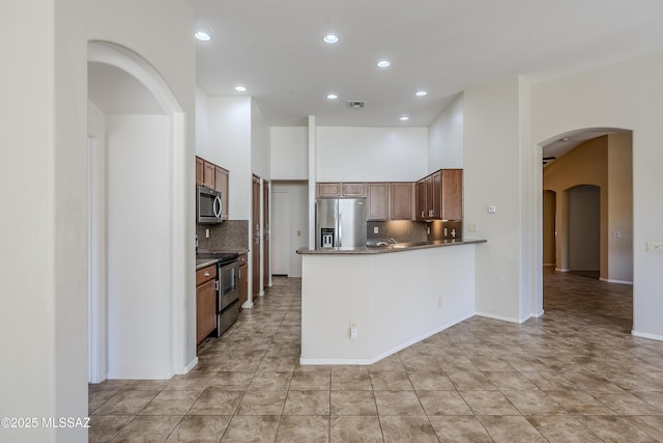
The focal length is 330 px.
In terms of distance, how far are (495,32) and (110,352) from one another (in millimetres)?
4731

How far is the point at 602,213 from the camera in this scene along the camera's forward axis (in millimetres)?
7805

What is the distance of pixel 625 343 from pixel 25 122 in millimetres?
5357

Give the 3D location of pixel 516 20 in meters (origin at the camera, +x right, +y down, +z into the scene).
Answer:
(1.78, -1.93, 3.17)

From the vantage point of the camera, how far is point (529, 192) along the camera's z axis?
14.8 feet

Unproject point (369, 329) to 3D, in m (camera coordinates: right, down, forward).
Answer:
(0.36, 1.02, 3.11)

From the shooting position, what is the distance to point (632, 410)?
2320mm

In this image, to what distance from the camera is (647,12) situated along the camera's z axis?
3.04 m

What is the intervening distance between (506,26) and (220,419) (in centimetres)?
423

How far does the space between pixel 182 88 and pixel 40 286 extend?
203 cm

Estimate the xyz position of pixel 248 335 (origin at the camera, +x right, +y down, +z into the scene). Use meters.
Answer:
(-0.99, 1.35, 3.90)

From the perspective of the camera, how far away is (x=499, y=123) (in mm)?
4578

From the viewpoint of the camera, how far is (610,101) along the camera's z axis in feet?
13.3

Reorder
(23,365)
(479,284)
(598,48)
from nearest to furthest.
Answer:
(23,365)
(598,48)
(479,284)

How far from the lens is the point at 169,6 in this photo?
2.66 metres

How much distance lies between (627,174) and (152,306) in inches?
361

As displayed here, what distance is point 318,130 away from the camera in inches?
267

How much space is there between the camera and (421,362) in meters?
3.12

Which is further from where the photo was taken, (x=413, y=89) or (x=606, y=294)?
(x=606, y=294)

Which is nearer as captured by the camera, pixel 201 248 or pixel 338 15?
pixel 338 15

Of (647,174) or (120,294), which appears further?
(647,174)

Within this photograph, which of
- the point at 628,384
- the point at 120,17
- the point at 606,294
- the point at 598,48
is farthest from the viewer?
the point at 606,294

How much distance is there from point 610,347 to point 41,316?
4.82 m
